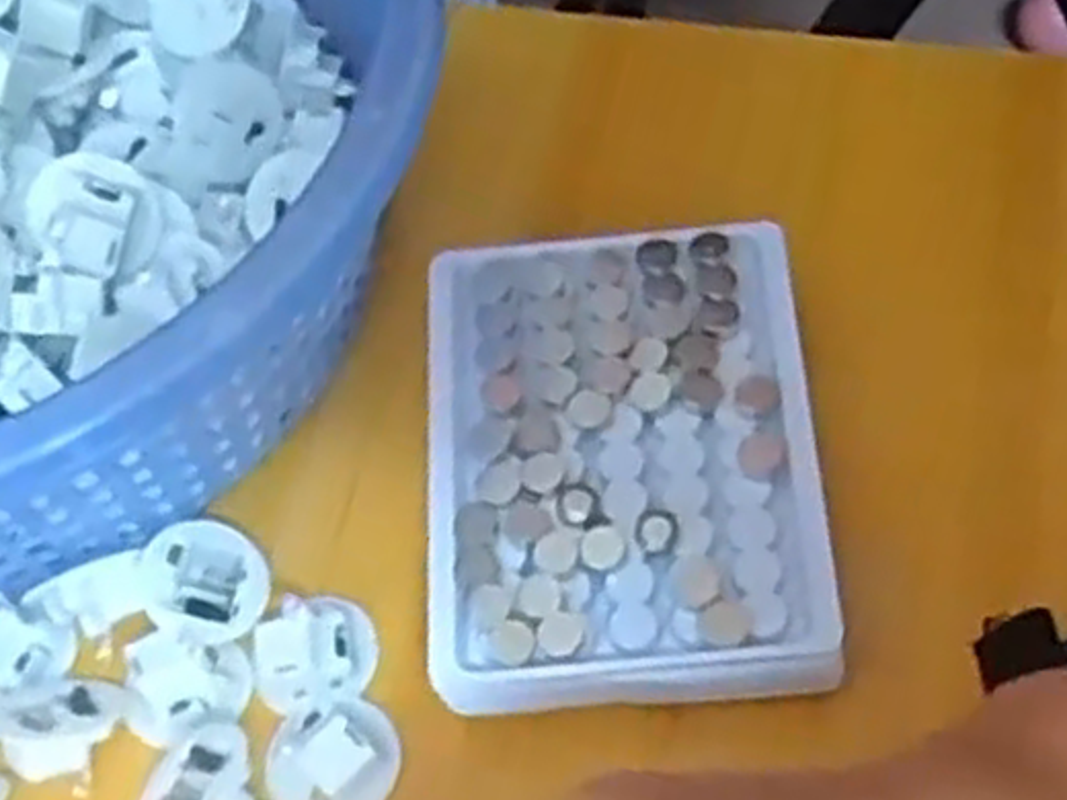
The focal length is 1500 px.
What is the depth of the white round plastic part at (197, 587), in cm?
38.7
